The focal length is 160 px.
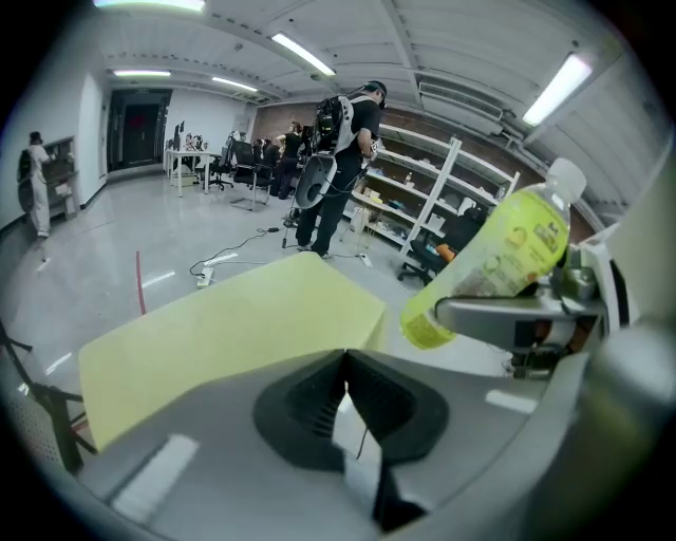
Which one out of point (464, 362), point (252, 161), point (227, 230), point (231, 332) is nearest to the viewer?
point (231, 332)

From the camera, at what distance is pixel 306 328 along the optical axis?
47.0 centimetres

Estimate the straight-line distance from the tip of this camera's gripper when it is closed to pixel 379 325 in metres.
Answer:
0.543

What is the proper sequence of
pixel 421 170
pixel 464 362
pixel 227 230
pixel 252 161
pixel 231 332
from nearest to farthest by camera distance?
pixel 231 332 < pixel 464 362 < pixel 227 230 < pixel 252 161 < pixel 421 170

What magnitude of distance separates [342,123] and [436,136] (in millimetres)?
2525

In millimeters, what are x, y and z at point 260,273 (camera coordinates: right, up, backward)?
(-327, -10, -585)

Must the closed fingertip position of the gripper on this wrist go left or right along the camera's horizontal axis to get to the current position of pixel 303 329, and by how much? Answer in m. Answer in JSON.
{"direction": "left", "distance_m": 0.130}

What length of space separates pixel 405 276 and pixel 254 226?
1969 mm

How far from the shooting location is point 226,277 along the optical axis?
3.329ft

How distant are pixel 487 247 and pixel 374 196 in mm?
2876

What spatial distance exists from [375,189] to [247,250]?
102.38 inches

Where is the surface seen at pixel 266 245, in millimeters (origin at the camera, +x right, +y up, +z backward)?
(-777, 254, -1511)

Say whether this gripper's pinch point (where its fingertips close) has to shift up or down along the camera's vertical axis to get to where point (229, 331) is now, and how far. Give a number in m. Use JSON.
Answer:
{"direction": "down", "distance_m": 0.113}

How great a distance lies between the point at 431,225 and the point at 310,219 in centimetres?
208.4

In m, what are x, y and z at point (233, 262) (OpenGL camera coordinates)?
(-0.902, 0.067, -1.161)

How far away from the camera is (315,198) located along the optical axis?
112.5 centimetres

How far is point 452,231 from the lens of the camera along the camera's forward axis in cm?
171.2

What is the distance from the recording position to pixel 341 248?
6.523ft

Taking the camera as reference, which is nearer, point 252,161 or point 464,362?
point 464,362

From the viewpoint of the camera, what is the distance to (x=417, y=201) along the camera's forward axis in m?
2.658

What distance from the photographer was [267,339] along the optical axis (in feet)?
1.292

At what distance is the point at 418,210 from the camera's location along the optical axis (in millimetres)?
2686

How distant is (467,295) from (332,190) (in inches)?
50.32

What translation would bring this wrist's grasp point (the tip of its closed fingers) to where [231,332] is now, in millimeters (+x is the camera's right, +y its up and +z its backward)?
(-313, -116, -258)

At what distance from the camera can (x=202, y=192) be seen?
7.080 ft

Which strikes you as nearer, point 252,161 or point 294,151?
point 252,161

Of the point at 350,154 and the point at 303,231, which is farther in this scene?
the point at 303,231
